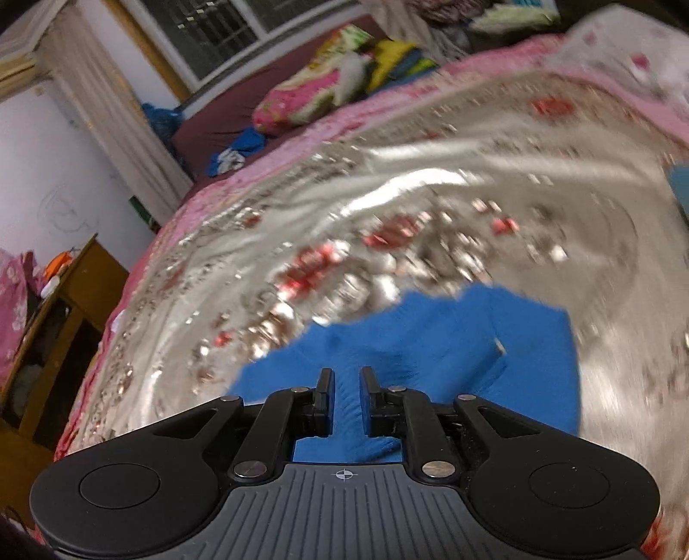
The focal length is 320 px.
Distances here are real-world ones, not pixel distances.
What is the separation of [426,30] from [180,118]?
172.3 cm

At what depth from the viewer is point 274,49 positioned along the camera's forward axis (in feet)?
5.08

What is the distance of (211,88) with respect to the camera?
5.616 feet

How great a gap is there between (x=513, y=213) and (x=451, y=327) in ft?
0.58

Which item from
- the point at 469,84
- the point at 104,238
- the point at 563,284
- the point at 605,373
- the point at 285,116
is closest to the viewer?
the point at 605,373

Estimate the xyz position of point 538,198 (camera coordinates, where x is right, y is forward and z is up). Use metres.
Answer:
(0.236, 0.329, 0.122)

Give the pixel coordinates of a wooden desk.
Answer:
[65,310]

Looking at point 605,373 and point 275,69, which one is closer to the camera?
point 605,373

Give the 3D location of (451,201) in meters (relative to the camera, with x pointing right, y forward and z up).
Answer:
(0.141, 0.397, 0.128)

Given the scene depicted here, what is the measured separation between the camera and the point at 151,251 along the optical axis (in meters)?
1.08

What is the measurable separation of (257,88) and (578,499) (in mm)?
2135

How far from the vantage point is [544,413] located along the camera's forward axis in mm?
178

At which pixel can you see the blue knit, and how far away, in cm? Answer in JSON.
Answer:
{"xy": [452, 345], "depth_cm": 25.4}

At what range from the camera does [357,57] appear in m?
1.25

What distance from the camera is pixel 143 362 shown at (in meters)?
0.53

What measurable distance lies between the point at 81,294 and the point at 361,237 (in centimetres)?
136.2

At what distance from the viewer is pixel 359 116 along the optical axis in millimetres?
831

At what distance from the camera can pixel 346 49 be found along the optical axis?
129.1cm
